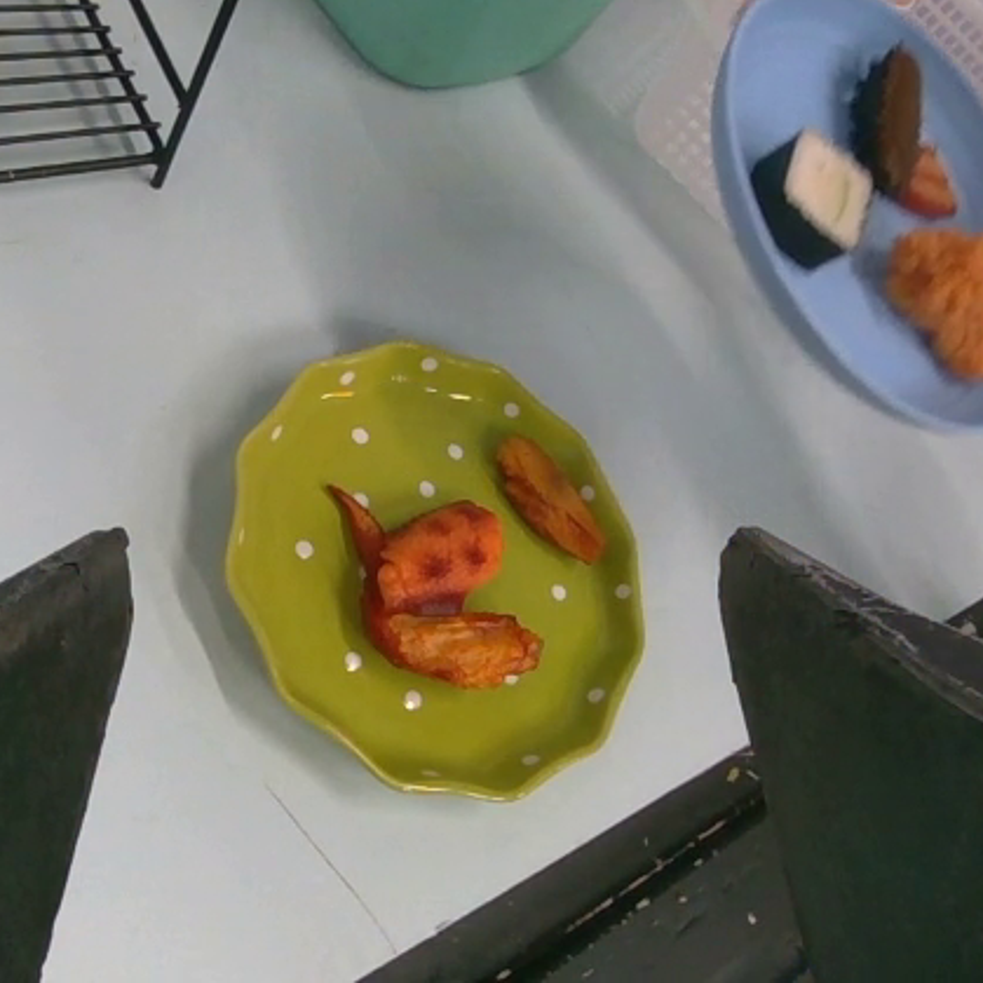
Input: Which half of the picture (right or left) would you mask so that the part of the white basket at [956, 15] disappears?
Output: Right.
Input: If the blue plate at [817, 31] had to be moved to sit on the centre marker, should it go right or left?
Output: Left.
